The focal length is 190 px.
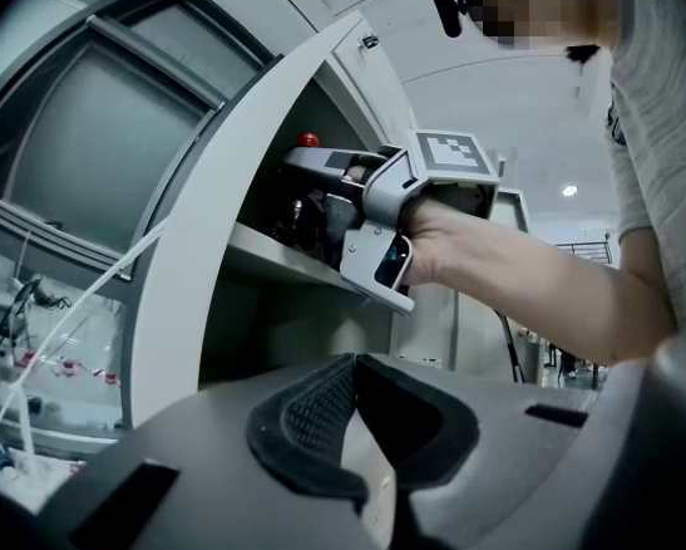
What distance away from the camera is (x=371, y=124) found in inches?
9.30

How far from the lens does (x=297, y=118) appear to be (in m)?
0.256

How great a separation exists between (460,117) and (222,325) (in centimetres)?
242.6

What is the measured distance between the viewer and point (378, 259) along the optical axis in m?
0.125

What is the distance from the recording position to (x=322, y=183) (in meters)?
0.151

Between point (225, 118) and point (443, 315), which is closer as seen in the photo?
point (225, 118)

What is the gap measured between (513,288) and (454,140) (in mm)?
125

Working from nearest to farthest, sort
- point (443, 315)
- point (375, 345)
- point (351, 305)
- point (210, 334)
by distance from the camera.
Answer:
point (443, 315), point (375, 345), point (351, 305), point (210, 334)

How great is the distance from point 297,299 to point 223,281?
20.8cm

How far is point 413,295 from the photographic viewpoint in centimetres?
29.1

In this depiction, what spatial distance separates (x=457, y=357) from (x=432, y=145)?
0.893 feet

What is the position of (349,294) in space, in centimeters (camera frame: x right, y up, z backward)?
(1.2, -3.7, -35.9)

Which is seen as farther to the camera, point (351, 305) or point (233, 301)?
point (233, 301)

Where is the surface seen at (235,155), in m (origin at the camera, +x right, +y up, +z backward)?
(-0.062, 0.067, -0.089)

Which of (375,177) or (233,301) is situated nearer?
(375,177)

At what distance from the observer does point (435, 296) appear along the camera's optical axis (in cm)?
27.8

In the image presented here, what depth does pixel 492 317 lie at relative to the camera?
246 mm

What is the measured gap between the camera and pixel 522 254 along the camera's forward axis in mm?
96

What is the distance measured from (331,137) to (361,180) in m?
0.222

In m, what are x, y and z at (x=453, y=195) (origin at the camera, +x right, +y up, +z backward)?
(0.089, 0.065, -0.132)

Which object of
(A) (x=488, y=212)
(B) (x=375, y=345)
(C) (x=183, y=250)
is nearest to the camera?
(C) (x=183, y=250)

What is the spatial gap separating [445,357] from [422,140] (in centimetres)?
28.2

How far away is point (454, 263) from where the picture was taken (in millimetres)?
118
